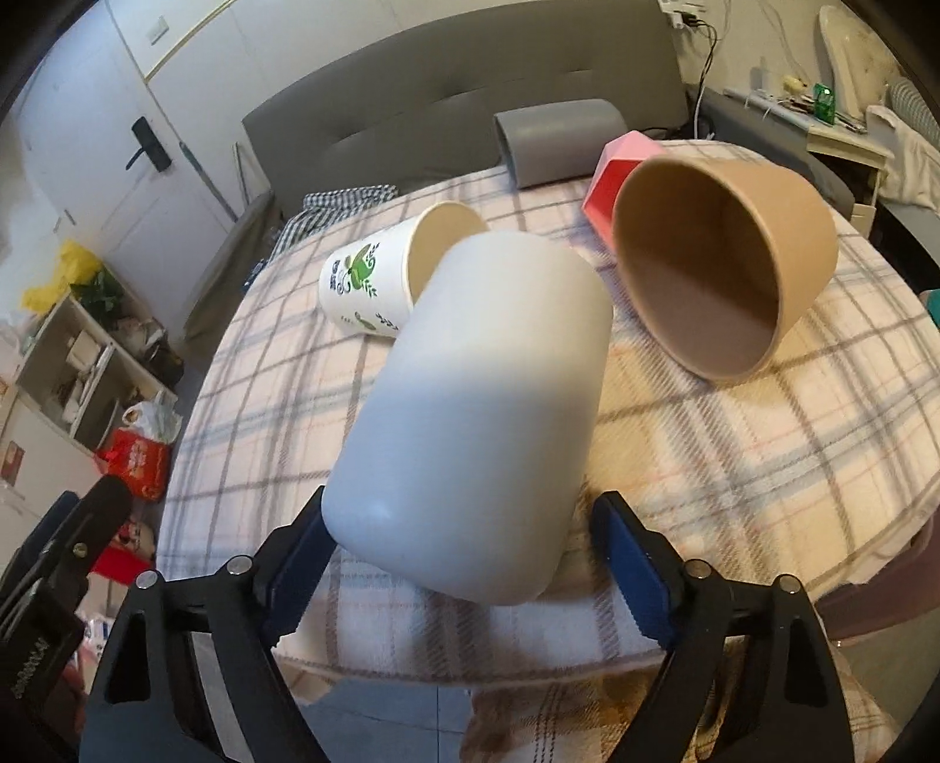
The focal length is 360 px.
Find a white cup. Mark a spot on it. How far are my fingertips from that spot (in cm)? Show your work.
Where the fingertips would meet: pixel (473, 493), depth ~ 12.9 cm
White cup: pixel (470, 411), depth ~ 7.9 cm
Ahead = object depth - fingertip depth = 7.9 - 12.9 = -5.0 cm
Right of the fingertips ~ -0.1 cm
Down from the fingertips ~ -3.3 cm
Total distance = sqrt(ahead**2 + right**2 + down**2) = sqrt((-5.0)**2 + (-0.1)**2 + (-3.3)**2) = 6.0 cm
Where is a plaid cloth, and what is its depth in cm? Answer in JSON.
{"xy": [735, 446], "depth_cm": 11.1}
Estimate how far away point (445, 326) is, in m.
0.091
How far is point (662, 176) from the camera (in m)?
0.104
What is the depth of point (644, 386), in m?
0.139
